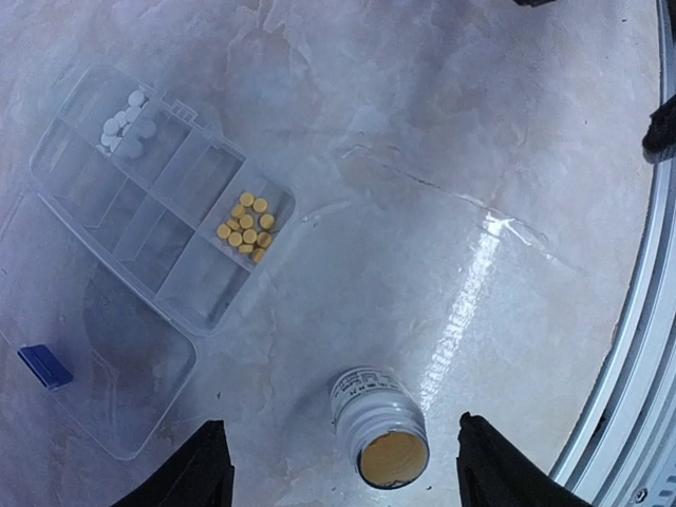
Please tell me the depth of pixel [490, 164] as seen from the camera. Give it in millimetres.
145 millimetres
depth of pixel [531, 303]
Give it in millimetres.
144 millimetres
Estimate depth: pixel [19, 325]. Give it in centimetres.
14.3 centimetres
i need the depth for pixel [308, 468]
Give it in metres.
0.142 metres
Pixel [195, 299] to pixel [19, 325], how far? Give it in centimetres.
11.1 centimetres
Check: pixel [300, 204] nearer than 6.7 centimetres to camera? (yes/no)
no
